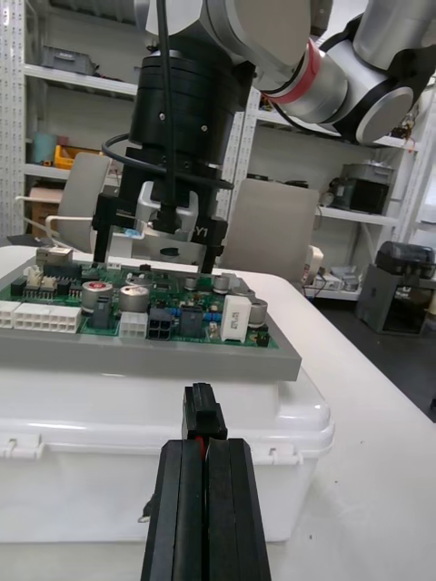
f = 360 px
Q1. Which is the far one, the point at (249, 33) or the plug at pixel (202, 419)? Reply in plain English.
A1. That's the point at (249, 33).

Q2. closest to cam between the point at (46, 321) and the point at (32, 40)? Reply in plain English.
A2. The closer one is the point at (46, 321).

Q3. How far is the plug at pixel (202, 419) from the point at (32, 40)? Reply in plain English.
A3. Somewhere around 2.8 m.

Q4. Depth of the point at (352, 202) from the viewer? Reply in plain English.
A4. About 2.8 m.

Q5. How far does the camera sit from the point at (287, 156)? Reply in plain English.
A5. It's about 2.9 m away.

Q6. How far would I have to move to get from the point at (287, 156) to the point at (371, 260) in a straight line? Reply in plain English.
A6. They're about 1.1 m apart.

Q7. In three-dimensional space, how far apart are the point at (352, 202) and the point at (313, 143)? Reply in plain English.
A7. Best guess: 0.6 m.

